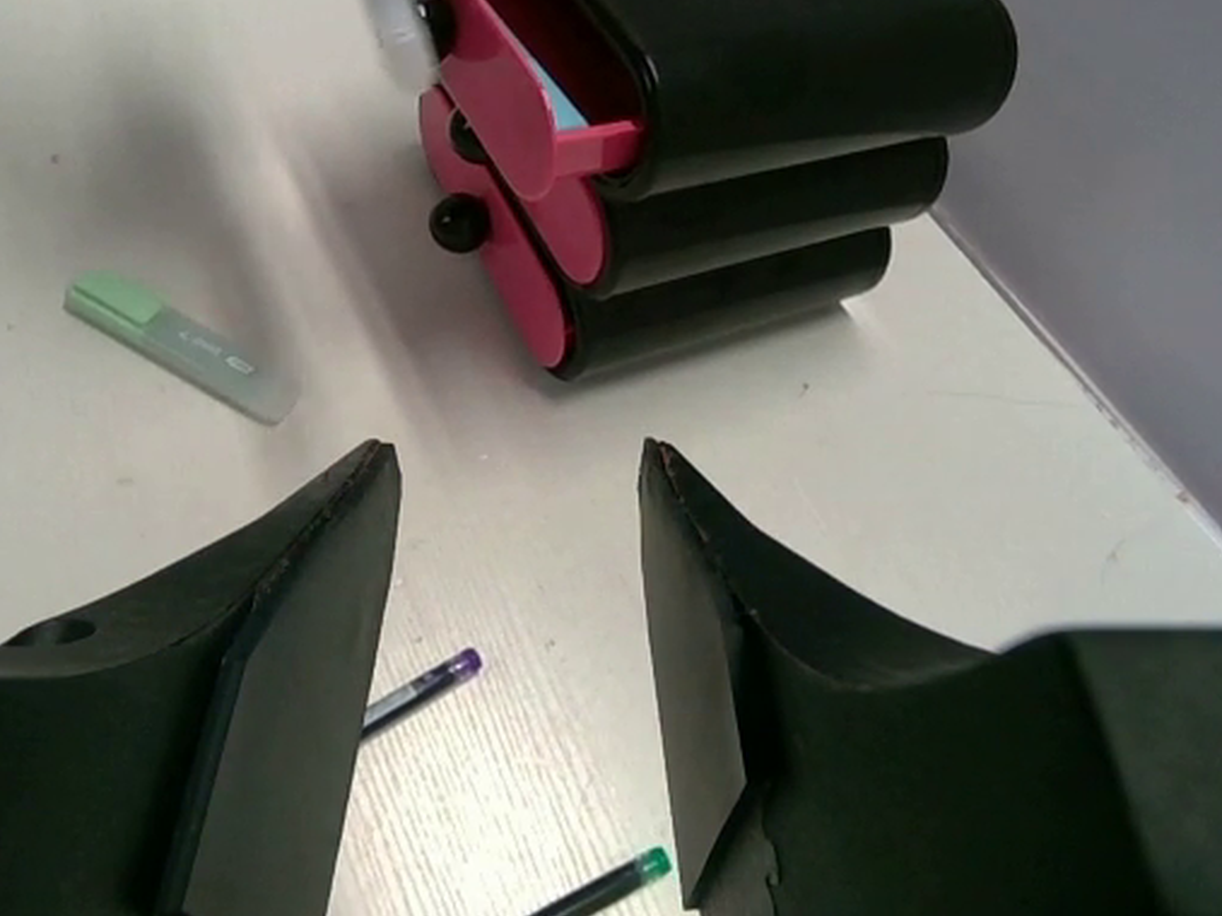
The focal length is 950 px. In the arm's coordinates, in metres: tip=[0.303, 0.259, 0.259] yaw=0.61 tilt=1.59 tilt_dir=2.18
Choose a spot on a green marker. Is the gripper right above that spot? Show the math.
Green marker: at (109, 300)
Where the gripper would land: (391, 839)
Offset right in the image ≈ -0.153 m
Offset up in the image ≈ 0.211 m
Image right, in the arm's axes = (cos(yaw), sin(yaw)) = (cos(0.61), sin(0.61)) = (0.820, 0.573)
Image up, in the arm's axes = (-sin(yaw), cos(yaw)) = (-0.573, 0.820)
Move = offset right × image right + offset up × image up = -0.153 × (0.820, 0.573) + 0.211 × (-0.573, 0.820) = (-0.246, 0.085) m
New position = tip + move = (0.303, 0.259) + (-0.246, 0.085) = (0.057, 0.344) m
Distance to move = √((-0.246)² + 0.085²) = 0.260 m
Lined up (within 0.02 m)? 0.260 ≥ 0.02, so no
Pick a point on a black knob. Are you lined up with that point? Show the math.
Black knob: at (456, 225)
Where the gripper would land: (391, 839)
Offset right in the image ≈ -0.002 m
Offset up in the image ≈ 0.266 m
Image right, in the arm's axes = (cos(yaw), sin(yaw)) = (cos(0.61), sin(0.61)) = (0.820, 0.573)
Image up, in the arm's axes = (-sin(yaw), cos(yaw)) = (-0.573, 0.820)
Move = offset right × image right + offset up × image up = -0.002 × (0.820, 0.573) + 0.266 × (-0.573, 0.820) = (-0.154, 0.217) m
New position = tip + move = (0.303, 0.259) + (-0.154, 0.217) = (0.149, 0.476) m
Distance to move = √((-0.154)² + 0.217²) = 0.266 m
Lined up (within 0.02 m)? 0.266 ≥ 0.02, so no
